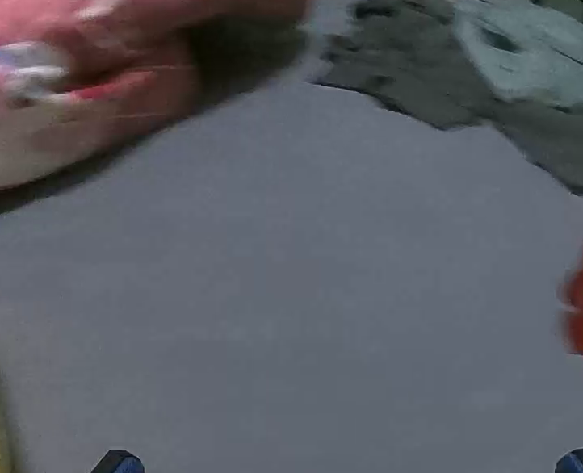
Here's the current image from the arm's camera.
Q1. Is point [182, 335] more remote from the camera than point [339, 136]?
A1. No

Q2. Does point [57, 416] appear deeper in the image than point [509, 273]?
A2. No

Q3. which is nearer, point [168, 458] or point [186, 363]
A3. Point [168, 458]

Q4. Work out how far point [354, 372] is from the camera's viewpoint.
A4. 22.4 cm

